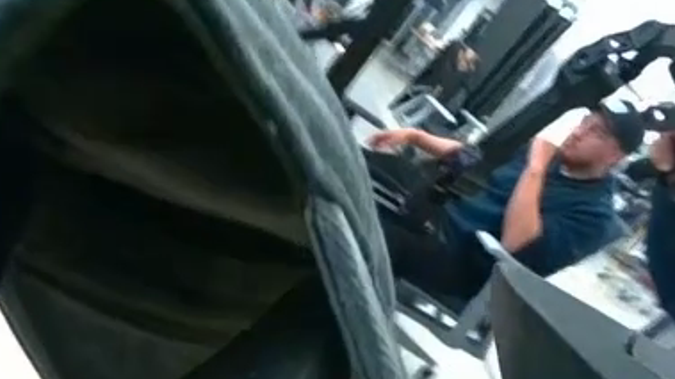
Q1. Does the camera see pixel (344,41) from a shorter distance than pixel (545,31)? Answer yes or no.
A1. Yes

Q2. Taking pixel (542,356) as the reference, how far behind it is pixel (647,66) in depth, in meters? Number only.
A2. 0.635

Q3. Is pixel (515,322) more in the foreground than pixel (415,230)? Answer yes or no.
A3. Yes

Q4. Distance, pixel (545,31) to pixel (344,41), in meters? Number only.
A4. 2.957

